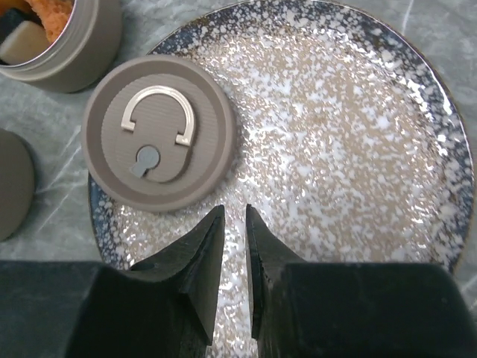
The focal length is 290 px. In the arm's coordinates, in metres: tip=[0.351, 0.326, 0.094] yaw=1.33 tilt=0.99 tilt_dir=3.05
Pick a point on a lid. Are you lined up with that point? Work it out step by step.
Lid: pixel (159, 130)
Where the gripper would land if lowered vertically: (260, 211)
Error right in the picture ≈ -0.068 m
Error up in the picture ≈ 0.058 m
Picture right, in the arm's axes = (cos(yaw), sin(yaw)) = (cos(1.33), sin(1.33)) = (0.238, 0.971)
Picture up, in the arm's axes = (-sin(yaw), cos(yaw)) = (-0.971, 0.238)
Move = error right × picture right + error up × picture up = -0.068 × (0.238, 0.971) + 0.058 × (-0.971, 0.238) = (-0.073, -0.052) m
New position = tip + move = (0.351, 0.326) + (-0.073, -0.052) = (0.278, 0.274) m
Length of the move = √((-0.073)² + (-0.052)²) = 0.090 m
Lined up (within 0.02 m)? 0.090 ≥ 0.02, so no
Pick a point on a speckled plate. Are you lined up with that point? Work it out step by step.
Speckled plate: pixel (353, 163)
Where the gripper would land if lowered vertically: (260, 211)
Error right in the picture ≈ 0.068 m
Error up in the picture ≈ 0.033 m
Picture right, in the arm's axes = (cos(yaw), sin(yaw)) = (cos(1.33), sin(1.33)) = (0.238, 0.971)
Picture up, in the arm's axes = (-sin(yaw), cos(yaw)) = (-0.971, 0.238)
Move = error right × picture right + error up × picture up = 0.068 × (0.238, 0.971) + 0.033 × (-0.971, 0.238) = (-0.016, 0.074) m
New position = tip + move = (0.351, 0.326) + (-0.016, 0.074) = (0.335, 0.400) m
Length of the move = √((-0.016)² + 0.074²) = 0.076 m
Lined up (within 0.02 m)? 0.076 ≥ 0.02, so no
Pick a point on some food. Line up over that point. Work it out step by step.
Food: pixel (54, 13)
Where the gripper would land if lowered vertically: (260, 211)
Error right in the picture ≈ -0.152 m
Error up in the picture ≈ 0.153 m
Picture right, in the arm's axes = (cos(yaw), sin(yaw)) = (cos(1.33), sin(1.33)) = (0.238, 0.971)
Picture up, in the arm's axes = (-sin(yaw), cos(yaw)) = (-0.971, 0.238)
Move = error right × picture right + error up × picture up = -0.152 × (0.238, 0.971) + 0.153 × (-0.971, 0.238) = (-0.185, -0.111) m
New position = tip + move = (0.351, 0.326) + (-0.185, -0.111) = (0.166, 0.215) m
Length of the move = √((-0.185)² + (-0.111)²) = 0.216 m
Lined up before moving (within 0.02 m)? 0.216 ≥ 0.02, so no
